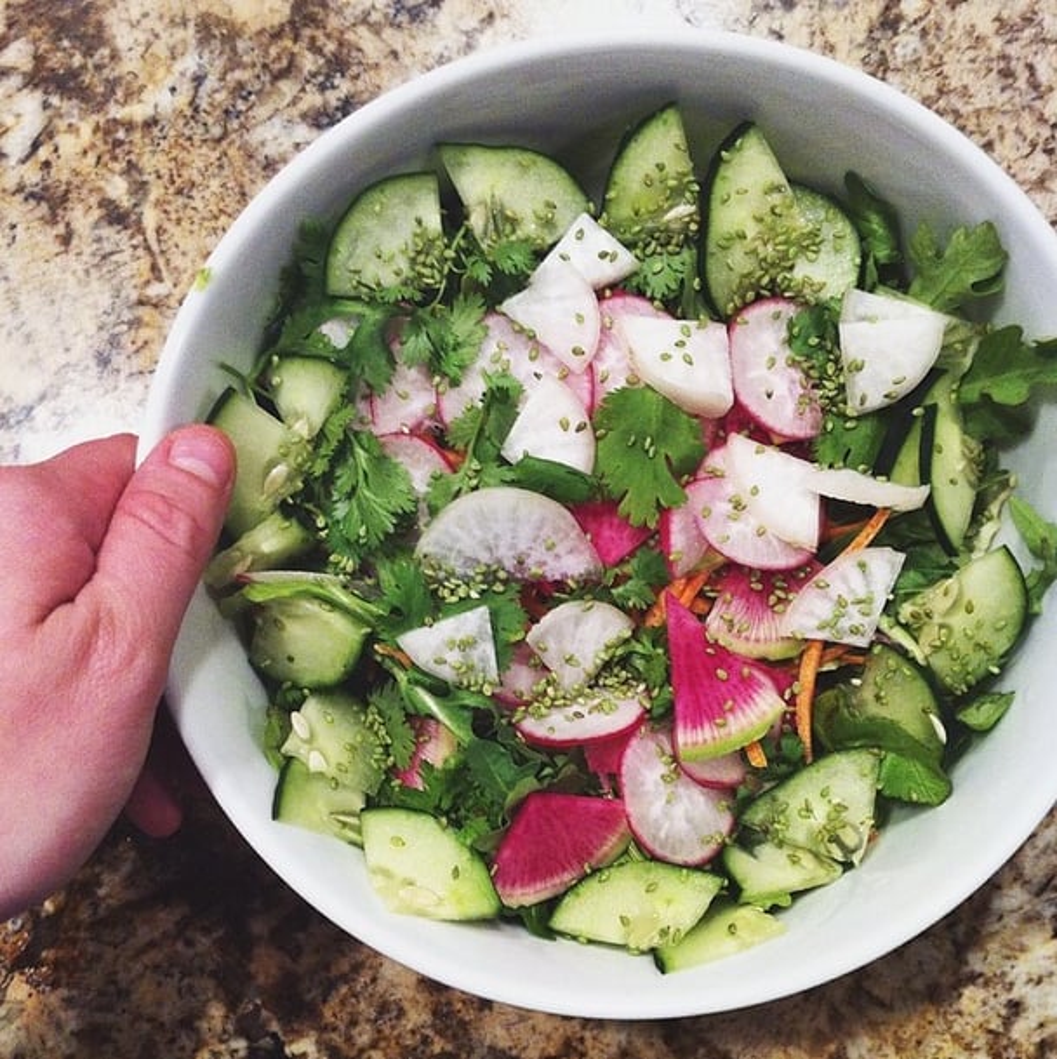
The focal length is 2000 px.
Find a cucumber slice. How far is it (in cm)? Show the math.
Location: (751, 225)
Opposite edges: (748, 122), (753, 299)
Apparent size = sqrt((753 - 748)^2 + (299 - 122)^2) = 177 px
True size: about 4.4 cm
Distance = focal length * true size / apparent size = 2000 * 4.4 / 177 = 49.7 cm
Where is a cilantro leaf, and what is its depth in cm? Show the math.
Location: (645, 451)
Opposite edges: (638, 386), (652, 526)
Apparent size = sqrt((652 - 638)^2 + (526 - 386)^2) = 141 px
True size: about 3.4 cm
Distance = focal length * true size / apparent size = 2000 * 3.4 / 141 = 48.2 cm
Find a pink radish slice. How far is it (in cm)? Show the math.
Location: (715, 691)
Opposite edges: (670, 593), (739, 748)
Apparent size = sqrt((739 - 670)^2 + (748 - 593)^2) = 170 px
True size: about 4.1 cm
Distance = focal length * true size / apparent size = 2000 * 4.1 / 170 = 48.2 cm
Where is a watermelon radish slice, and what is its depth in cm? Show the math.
Location: (508, 538)
Opposite edges: (425, 529), (593, 546)
Apparent size = sqrt((593 - 425)^2 + (546 - 529)^2) = 169 px
True size: about 4.1 cm
Distance = focal length * true size / apparent size = 2000 * 4.1 / 169 = 48.5 cm
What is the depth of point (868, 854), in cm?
49.7
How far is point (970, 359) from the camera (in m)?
0.493
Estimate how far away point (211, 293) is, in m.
0.472
